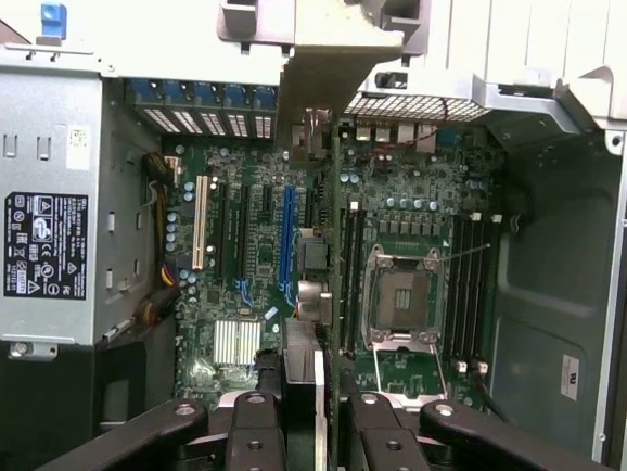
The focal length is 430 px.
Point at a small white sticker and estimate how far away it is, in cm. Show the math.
Position in the image: (568, 378)
Endpoints: (568, 398), (571, 356)
Apparent size = √((571 − 568)² + (398 − 356)²) = 42 px
True size ≈ 3.1 cm
Distance = focal length × true size / apparent size = 430 × 3.1 / 42 = 31.7 cm
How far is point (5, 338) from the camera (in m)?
0.260
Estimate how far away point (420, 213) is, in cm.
40.7
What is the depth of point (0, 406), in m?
0.262
